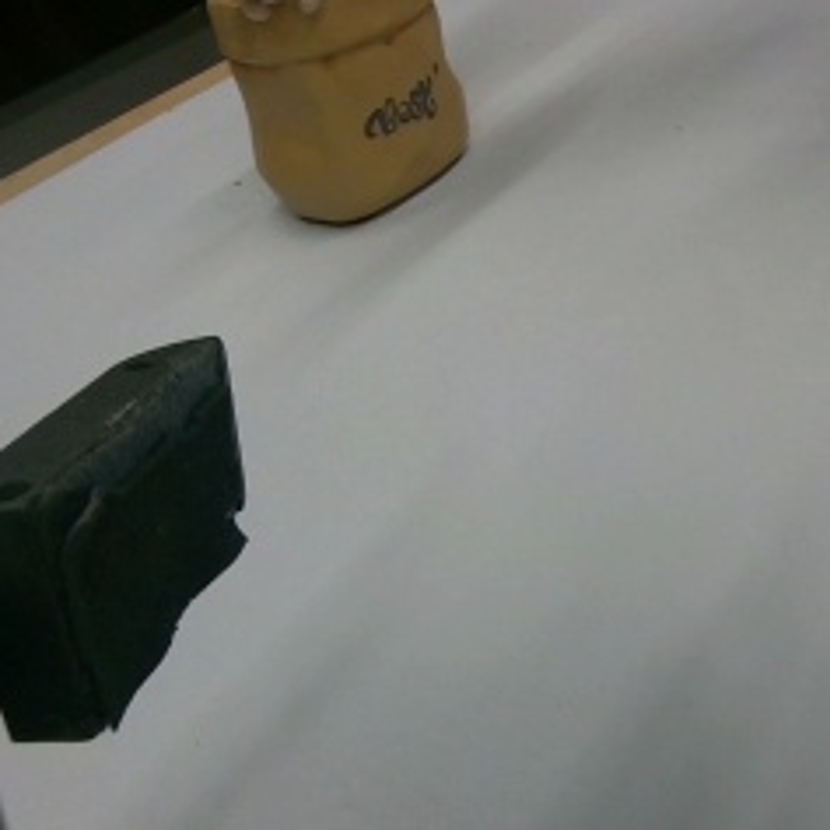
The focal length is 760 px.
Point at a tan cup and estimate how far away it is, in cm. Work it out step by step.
Location: (355, 96)
Edge pixels: (250, 116), (445, 59)
Size in the image = √((445 − 250)² + (116 − 59)²) = 203 px
Real size ≈ 7.3 cm
Distance from the camera = focal length × real size ÷ size in the image = 760 × 7.3 ÷ 203 = 27.3 cm
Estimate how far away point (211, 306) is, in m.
0.267
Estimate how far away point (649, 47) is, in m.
0.353
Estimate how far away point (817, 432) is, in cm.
17.6
